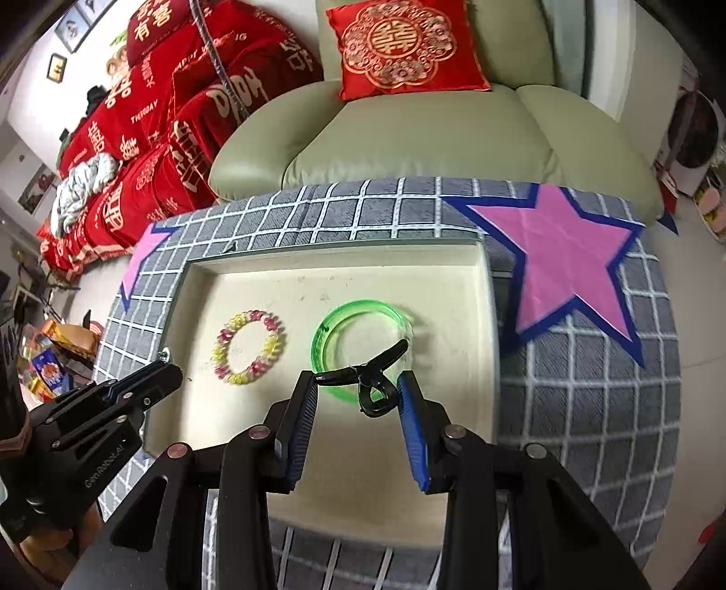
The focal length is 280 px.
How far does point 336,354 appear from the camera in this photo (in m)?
0.210

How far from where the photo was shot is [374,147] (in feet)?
1.495

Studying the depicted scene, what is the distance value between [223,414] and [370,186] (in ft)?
0.877

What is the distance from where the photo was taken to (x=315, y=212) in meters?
0.285

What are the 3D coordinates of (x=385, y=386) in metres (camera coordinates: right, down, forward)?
(0.013, 0.034, 0.122)

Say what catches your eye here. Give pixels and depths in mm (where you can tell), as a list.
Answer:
- black hair clip (374, 381): 123 mm
- cream tray (480, 290): 189 mm
- green bangle (325, 336)
- pink-and-yellow bead bracelet (272, 336)

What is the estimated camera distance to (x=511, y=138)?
37.5 centimetres

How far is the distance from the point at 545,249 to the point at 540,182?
0.221 meters

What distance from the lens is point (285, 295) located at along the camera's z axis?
246 mm

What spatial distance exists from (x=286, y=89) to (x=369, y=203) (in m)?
1.033

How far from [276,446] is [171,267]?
0.360 metres

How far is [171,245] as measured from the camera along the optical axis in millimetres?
350

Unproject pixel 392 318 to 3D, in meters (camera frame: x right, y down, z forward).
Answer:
(0.028, 0.006, 0.212)

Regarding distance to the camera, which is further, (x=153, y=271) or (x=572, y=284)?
(x=153, y=271)

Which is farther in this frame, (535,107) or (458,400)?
(535,107)

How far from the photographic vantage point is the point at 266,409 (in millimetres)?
207

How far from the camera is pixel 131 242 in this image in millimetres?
1098

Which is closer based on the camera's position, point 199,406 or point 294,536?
point 294,536
